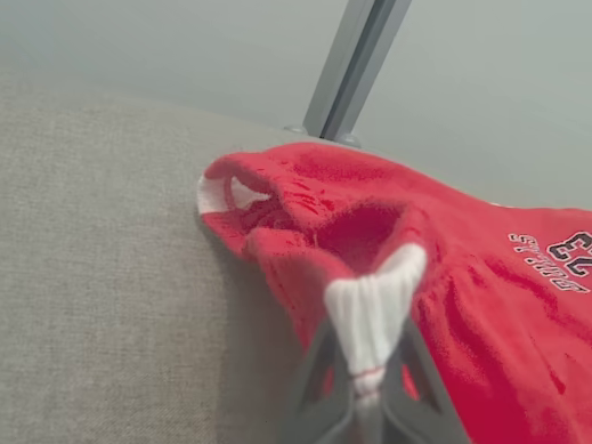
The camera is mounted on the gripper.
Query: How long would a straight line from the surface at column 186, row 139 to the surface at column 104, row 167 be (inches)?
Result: 2.6 in.
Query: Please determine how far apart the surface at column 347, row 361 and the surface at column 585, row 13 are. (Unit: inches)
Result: 29.4 in.
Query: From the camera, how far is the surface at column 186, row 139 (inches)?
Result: 13.1 in.
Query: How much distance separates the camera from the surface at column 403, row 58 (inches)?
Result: 27.2 in.
